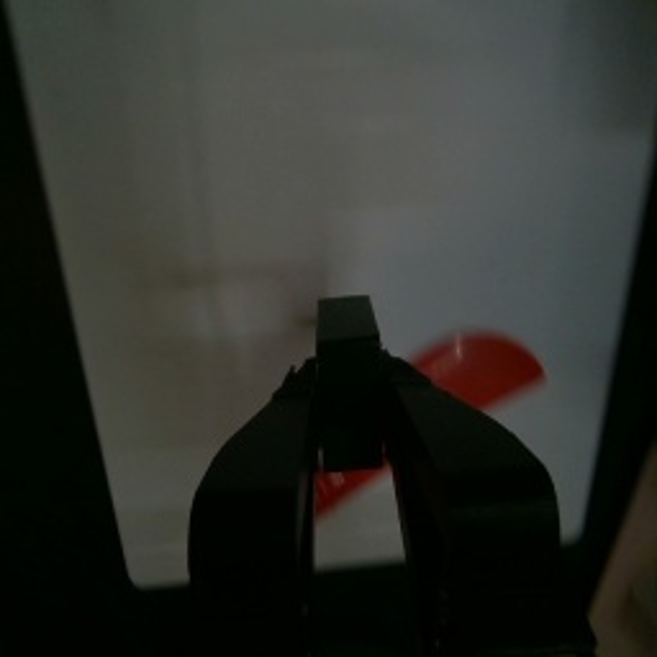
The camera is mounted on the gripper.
| pixel x=509, y=422 depth estimate | 0.22 metres |
| sensor-to-pixel x=221, y=270 distance | 0.18 metres |
| pixel x=134, y=193 observed depth | 0.17 metres |
